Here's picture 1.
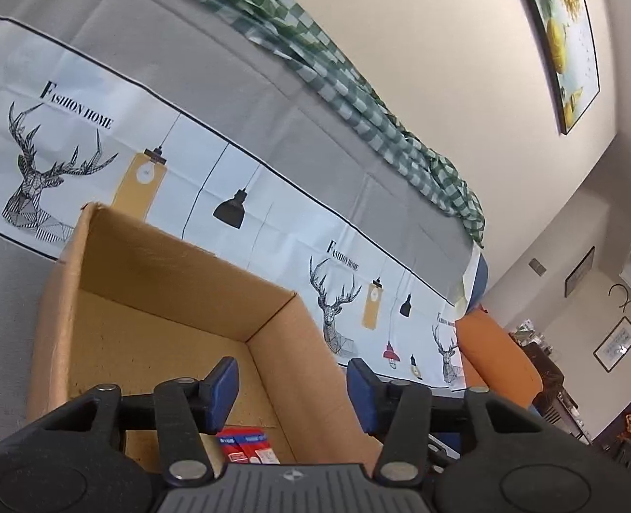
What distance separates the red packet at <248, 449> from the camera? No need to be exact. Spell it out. thirty-three centimetres
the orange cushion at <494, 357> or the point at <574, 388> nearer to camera the orange cushion at <494, 357>
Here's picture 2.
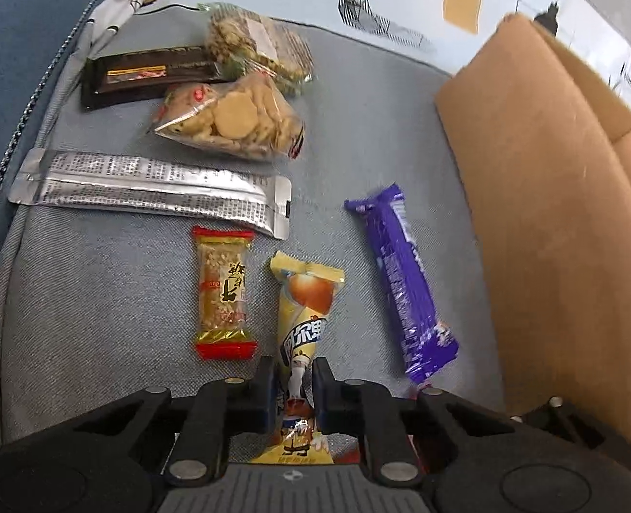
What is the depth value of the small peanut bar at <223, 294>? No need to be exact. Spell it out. seventeen centimetres
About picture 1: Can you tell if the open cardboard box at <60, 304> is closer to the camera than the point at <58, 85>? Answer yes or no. yes
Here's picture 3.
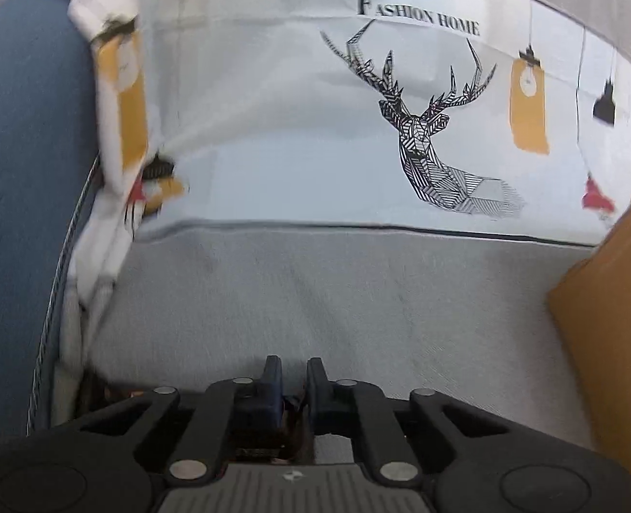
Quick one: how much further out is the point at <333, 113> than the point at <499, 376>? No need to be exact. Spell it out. eleven centimetres
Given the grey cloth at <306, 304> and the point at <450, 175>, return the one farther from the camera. the point at <450, 175>
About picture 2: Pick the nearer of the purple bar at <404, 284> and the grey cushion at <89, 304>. the grey cushion
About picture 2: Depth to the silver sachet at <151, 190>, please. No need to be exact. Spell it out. seventeen centimetres
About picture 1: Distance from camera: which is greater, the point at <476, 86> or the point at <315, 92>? the point at <476, 86>
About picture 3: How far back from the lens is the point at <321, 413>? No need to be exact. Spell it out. ten centimetres
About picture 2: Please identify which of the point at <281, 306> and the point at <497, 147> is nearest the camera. the point at <281, 306>
